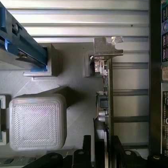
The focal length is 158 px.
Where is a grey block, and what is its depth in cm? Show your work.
Location: (37, 122)
Edge pixels: (9, 122), (66, 121)
Size in pixels = sqrt((66 - 9)^2 + (122 - 121)^2) = 57 px
Real size ≈ 2.9 cm
Distance from the camera = focal length * real size / size in pixels = 158 * 2.9 / 57 = 8.0 cm
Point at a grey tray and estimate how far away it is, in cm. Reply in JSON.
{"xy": [73, 79], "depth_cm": 22.2}
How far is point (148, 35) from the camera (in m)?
0.234
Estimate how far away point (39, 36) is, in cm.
22.5
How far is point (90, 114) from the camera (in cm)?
22.2
